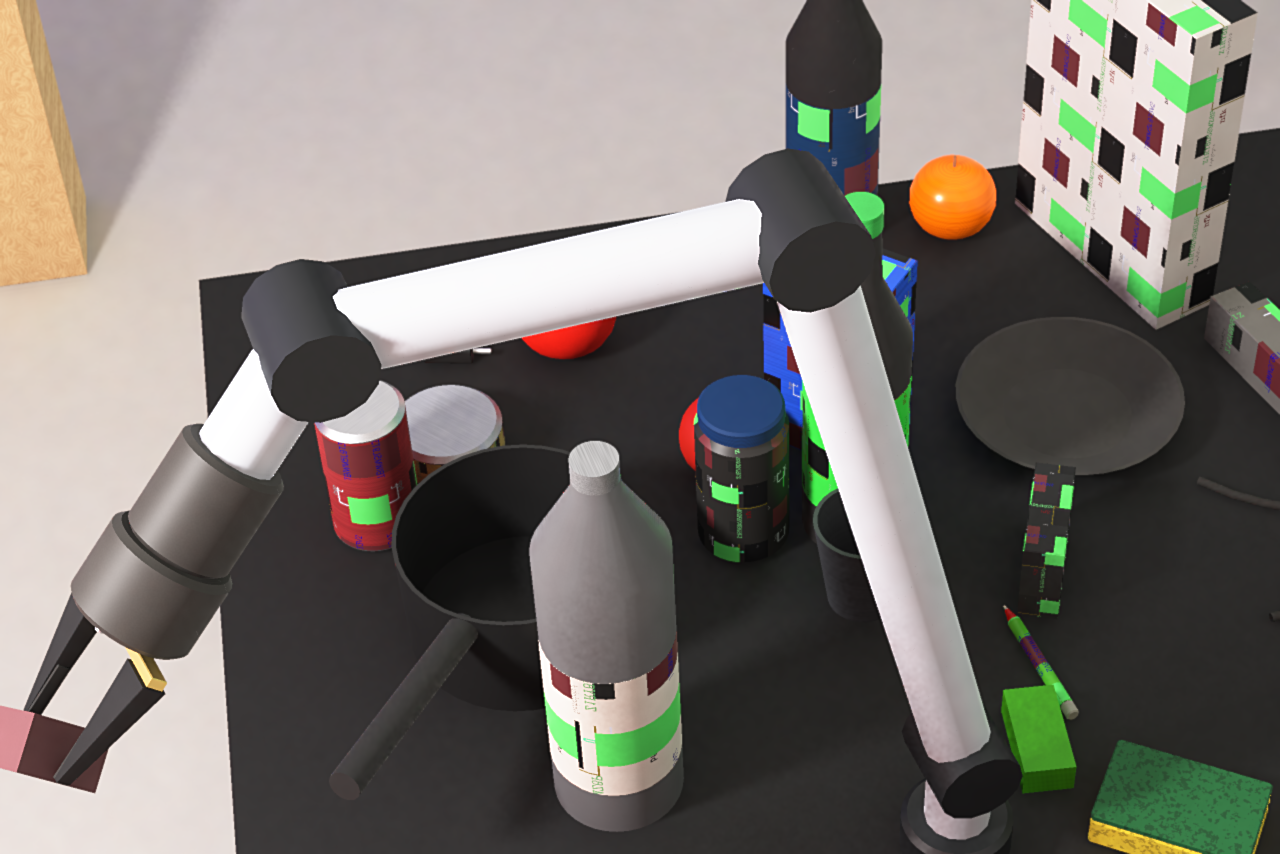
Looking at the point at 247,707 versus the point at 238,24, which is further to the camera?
the point at 238,24

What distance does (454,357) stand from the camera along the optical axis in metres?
2.010

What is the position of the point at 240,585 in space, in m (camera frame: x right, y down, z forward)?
(-0.293, 0.116, 1.860)

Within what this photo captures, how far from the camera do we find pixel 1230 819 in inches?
64.56

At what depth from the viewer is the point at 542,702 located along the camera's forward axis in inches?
69.36

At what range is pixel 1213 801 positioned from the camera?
1.650m

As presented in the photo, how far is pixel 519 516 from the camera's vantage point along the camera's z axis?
186.3cm

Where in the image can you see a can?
(451,425)

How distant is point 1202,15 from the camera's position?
6.001 feet

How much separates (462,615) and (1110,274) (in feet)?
2.127

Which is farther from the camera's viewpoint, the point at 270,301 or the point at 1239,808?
the point at 1239,808

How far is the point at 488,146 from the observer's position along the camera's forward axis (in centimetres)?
327.3

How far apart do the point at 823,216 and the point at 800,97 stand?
80.0 cm

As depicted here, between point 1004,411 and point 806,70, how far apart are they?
306mm

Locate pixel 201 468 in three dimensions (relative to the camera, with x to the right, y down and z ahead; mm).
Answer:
(-214, 20, 1239)

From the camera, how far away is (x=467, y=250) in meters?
2.115

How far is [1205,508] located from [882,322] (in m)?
0.327

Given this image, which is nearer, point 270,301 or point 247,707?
point 270,301

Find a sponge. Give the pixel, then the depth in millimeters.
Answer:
(1176,805), 1649 millimeters
